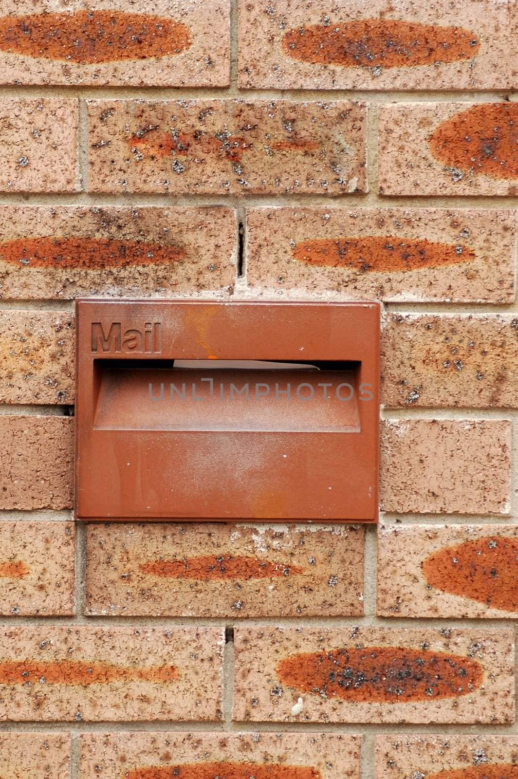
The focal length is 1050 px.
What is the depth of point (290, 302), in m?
0.871
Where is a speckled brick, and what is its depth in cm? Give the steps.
Location: (227, 146)
Opposite edges: (89, 144), (364, 149)
Apparent span = √((364 − 89)² + (149 − 144)²) = 275 px
Real span ≈ 23.0 cm
Distance from the camera = focal length × real span ÷ apparent span = 1050 × 23.0 ÷ 275 = 87.8 cm
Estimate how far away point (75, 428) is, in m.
0.870
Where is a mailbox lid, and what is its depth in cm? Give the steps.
Location: (225, 447)
Opposite edges: (78, 410), (377, 419)
Apparent span = √((377 − 78)² + (419 − 410)²) = 299 px
Real span ≈ 24.6 cm
Distance from the camera = focal length × real span ÷ apparent span = 1050 × 24.6 ÷ 299 = 86.4 cm
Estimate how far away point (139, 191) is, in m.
0.883
